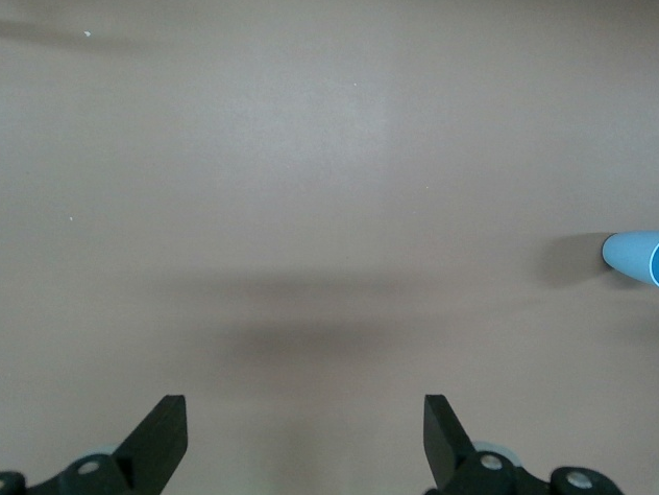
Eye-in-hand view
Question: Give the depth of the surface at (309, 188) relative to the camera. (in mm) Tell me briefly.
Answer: The camera is separated from the surface at (309, 188) by 572mm.

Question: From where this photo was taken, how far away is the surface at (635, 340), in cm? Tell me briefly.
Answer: The camera is separated from the surface at (635, 340) by 65.0cm.

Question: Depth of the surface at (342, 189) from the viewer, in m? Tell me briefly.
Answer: From where the picture was taken, the surface at (342, 189) is about 0.575m away.

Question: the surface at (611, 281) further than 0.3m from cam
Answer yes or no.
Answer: yes

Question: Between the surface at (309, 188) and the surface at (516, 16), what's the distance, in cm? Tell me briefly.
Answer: Taking depth into account, the surface at (309, 188) and the surface at (516, 16) are 36.6cm apart.

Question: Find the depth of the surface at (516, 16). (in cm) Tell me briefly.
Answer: From the lens, the surface at (516, 16) is about 54.5cm away.

